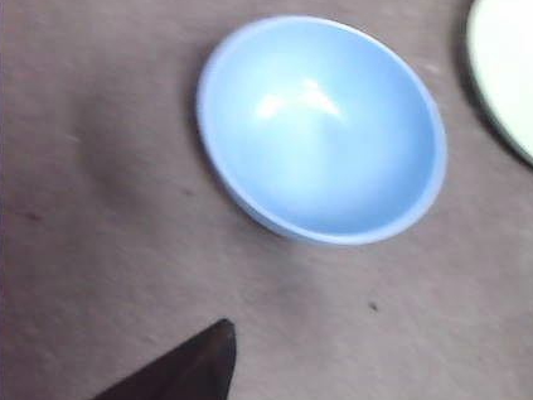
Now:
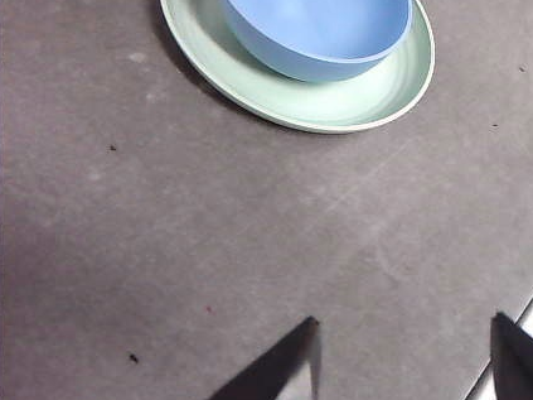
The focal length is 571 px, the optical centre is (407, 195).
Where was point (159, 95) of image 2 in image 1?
[443, 105]
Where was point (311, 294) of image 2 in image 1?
[513, 318]
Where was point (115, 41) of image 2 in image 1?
[422, 50]
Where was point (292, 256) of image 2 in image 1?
[506, 278]
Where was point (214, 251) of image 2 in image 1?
[449, 248]
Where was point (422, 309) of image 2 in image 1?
out of view
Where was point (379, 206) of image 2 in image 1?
out of view
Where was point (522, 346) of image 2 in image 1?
on the gripper
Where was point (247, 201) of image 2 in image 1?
[483, 216]
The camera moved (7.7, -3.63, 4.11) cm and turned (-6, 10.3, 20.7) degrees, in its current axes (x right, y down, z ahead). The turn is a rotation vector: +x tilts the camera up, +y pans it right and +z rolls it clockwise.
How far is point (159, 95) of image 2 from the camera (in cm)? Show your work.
Match in image 1: (443, 105)
Lens distortion: small
With the camera's turn undone = (443, 105) rotated by (6, -10.3, -20.7) degrees = (295, 54)
Disparity in x = 295 - 159 = 136 px
Pixels from centre = 295 - 407 = -112 px
Depth = (focal length * move right - pixels from centre * move ahead) / disparity = (571 * 7.7 - (-112) * 4.11) / 136 = (4396.7 - (-460.32)) / 136 = 4857.02 / 136 = 35.7 cm
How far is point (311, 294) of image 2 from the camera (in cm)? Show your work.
Match in image 1: (513, 318)
Lens distortion: small
With the camera's turn undone = (513, 318) rotated by (6, -10.3, -20.7) degrees = (435, 230)
Disparity in x = 435 - 311 = 124 px
Pixels from centre = 435 - 407 = 28 px
Depth = (focal length * move right - pixels from centre * move ahead) / disparity = (571 * 7.7 - 28 * 4.11) / 124 = (4396.7 - 115.08) / 124 = 4281.62 / 124 = 34.5 cm
